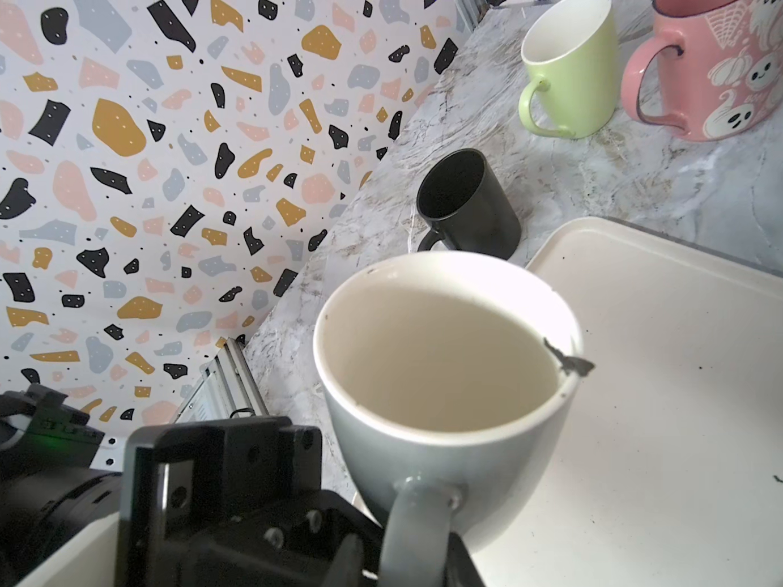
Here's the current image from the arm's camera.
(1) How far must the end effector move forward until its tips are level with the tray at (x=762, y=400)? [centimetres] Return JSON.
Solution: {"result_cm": 14.6}
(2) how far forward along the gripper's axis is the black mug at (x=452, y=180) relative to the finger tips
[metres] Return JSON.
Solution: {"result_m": 0.383}
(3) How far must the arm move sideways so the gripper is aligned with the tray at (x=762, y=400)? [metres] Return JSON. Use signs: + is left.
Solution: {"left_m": -0.244}
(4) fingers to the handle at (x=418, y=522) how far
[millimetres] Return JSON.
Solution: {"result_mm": 16}
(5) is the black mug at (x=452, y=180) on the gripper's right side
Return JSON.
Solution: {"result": true}
